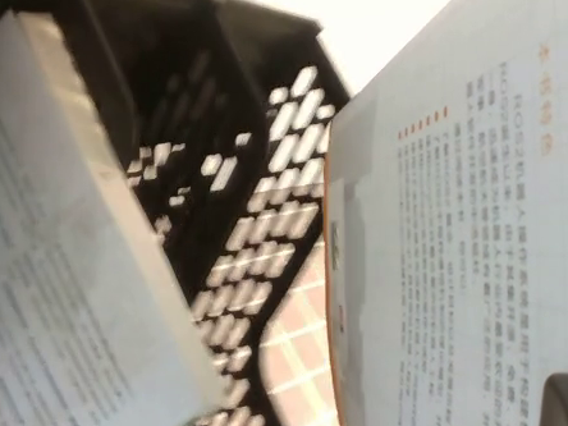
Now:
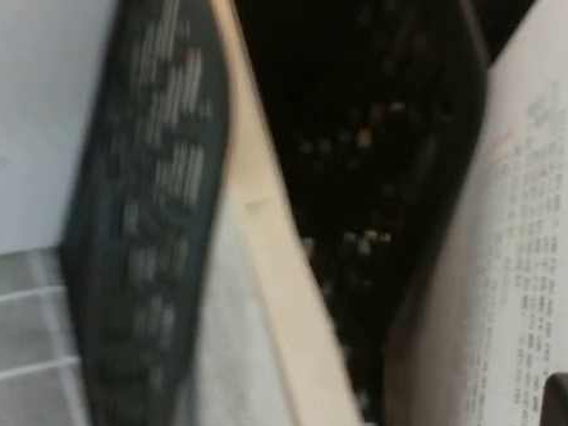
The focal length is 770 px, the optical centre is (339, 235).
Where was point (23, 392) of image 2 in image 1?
out of view
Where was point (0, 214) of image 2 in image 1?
out of view
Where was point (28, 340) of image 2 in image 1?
out of view
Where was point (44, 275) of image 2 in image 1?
out of view
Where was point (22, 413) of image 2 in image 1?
out of view
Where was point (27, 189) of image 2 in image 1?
out of view
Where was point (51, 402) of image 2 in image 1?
out of view
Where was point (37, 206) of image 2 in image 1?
out of view
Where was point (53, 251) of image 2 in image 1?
out of view
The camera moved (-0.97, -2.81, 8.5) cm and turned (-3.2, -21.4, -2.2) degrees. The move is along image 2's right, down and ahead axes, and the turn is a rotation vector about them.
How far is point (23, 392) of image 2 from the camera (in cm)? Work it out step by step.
In image 1: out of view, so can't triangulate
Estimated depth ~ 42.7 cm
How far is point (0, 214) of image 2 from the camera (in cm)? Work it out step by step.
In image 1: out of view, so can't triangulate
Estimated depth ~ 42.6 cm
